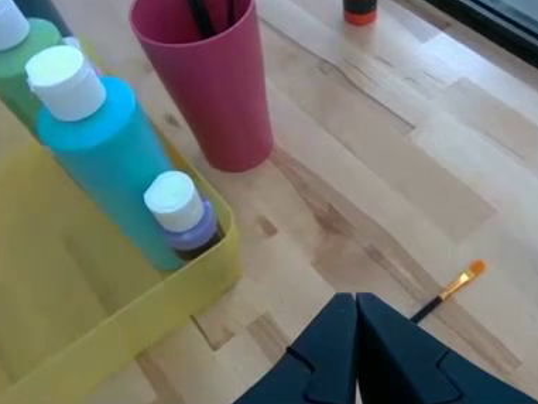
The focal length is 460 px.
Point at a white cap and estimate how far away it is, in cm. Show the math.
Position in the image: (62, 79)
Edge pixels: (44, 51), (87, 117)
Size in pixels = sqrt((87 - 44)^2 + (117 - 51)^2) = 79 px
True size ≈ 3.3 cm
Depth = focal length * true size / size in pixels = 460 * 3.3 / 79 = 19.2 cm
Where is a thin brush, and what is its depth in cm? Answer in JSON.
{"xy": [477, 269], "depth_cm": 31.4}
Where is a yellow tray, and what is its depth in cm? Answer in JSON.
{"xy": [34, 300], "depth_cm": 32.8}
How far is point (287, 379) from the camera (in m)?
0.066
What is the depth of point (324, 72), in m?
0.419
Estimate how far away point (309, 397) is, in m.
0.061
